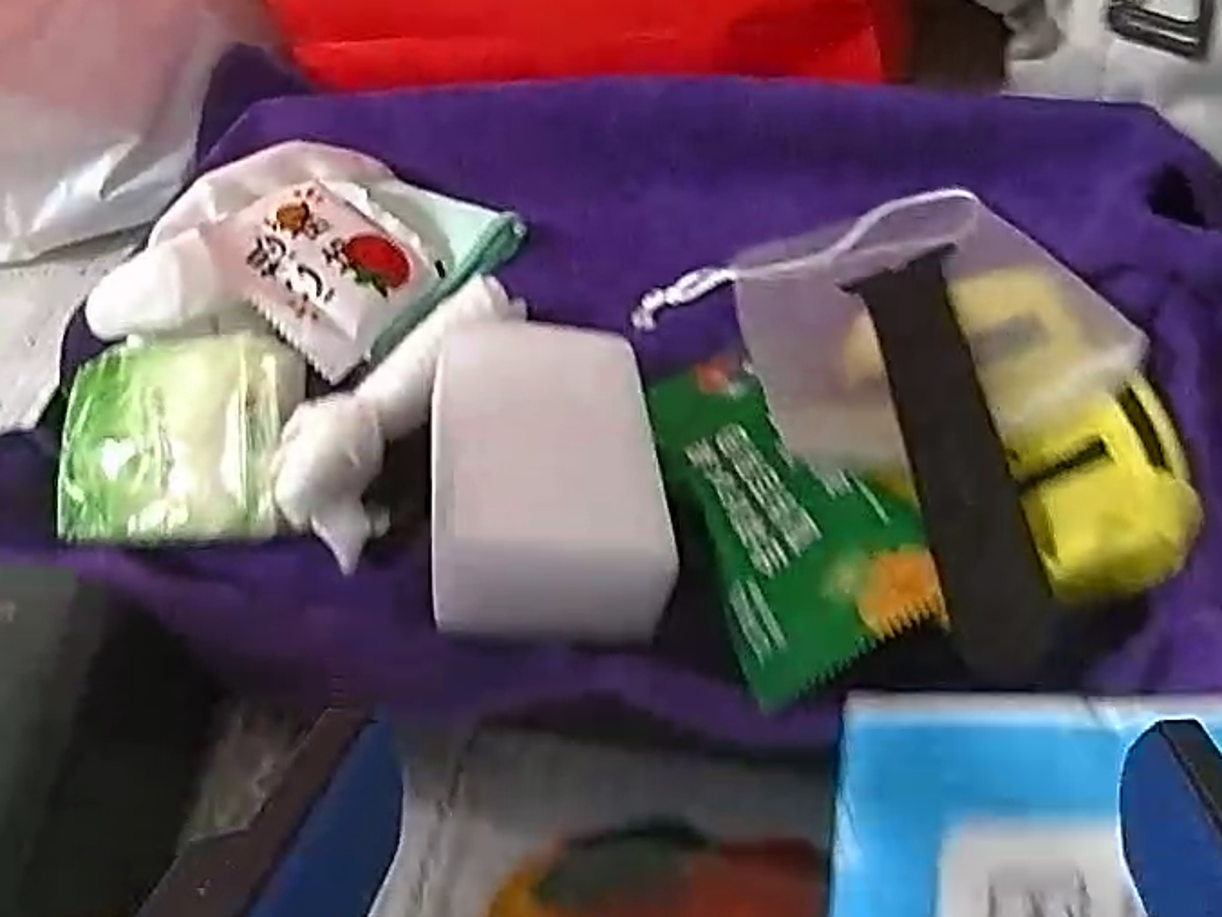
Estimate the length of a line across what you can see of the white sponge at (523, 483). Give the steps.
Actual size ≈ 5.2 cm
Edges: (432, 483), (660, 483)
Apparent size = 660 - 432 = 228 px
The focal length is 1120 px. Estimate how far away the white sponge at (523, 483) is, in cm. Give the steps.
Distance = focal length * actual size / apparent size = 1120 * 5.2 / 228 = 25.5 cm
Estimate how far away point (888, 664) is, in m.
0.220
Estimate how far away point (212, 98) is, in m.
0.384
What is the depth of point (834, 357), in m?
0.278
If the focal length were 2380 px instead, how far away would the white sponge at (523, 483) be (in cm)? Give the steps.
Distance = focal length * actual size / apparent size = 2380 * 5.2 / 228 = 54.3 cm
